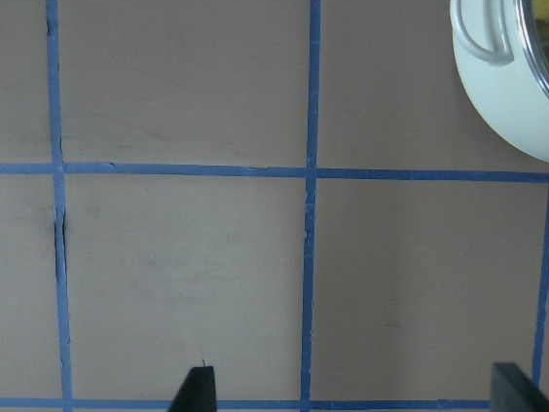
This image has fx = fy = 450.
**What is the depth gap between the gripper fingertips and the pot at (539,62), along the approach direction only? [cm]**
15.4 centimeters.

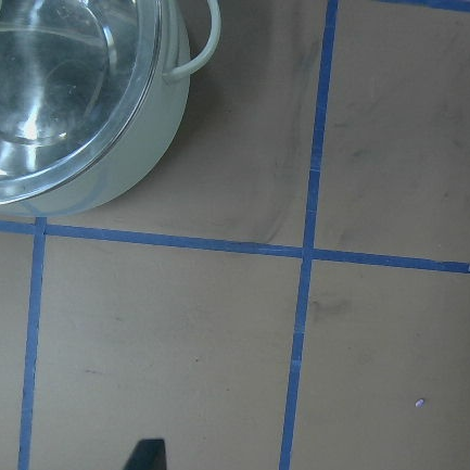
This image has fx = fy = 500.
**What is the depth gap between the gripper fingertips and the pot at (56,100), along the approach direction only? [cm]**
25.9 centimeters.

